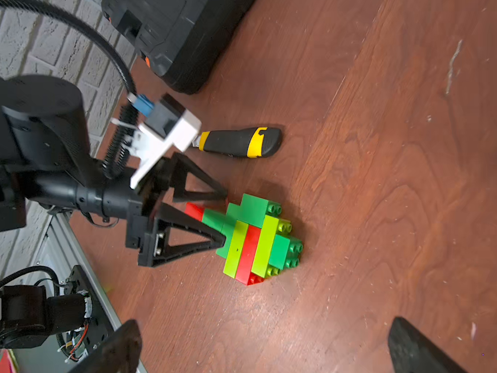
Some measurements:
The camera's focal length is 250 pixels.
The separation between the fingertips and the black-and-yellow utility knife measures 260 millimeters.
The sideways correction needed to align the end effector with the green brick at (240, 228) is 34 millimeters to the left.
